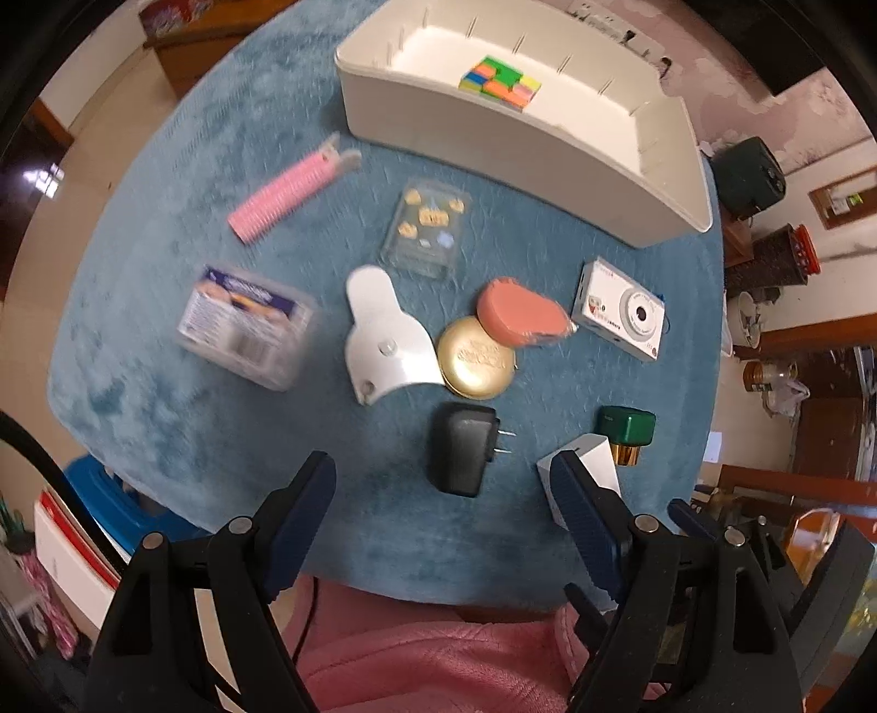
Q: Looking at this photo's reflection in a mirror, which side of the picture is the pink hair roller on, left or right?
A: right
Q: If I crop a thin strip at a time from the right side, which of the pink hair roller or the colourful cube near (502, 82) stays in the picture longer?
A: the pink hair roller
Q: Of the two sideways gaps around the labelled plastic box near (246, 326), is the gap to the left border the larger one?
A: no
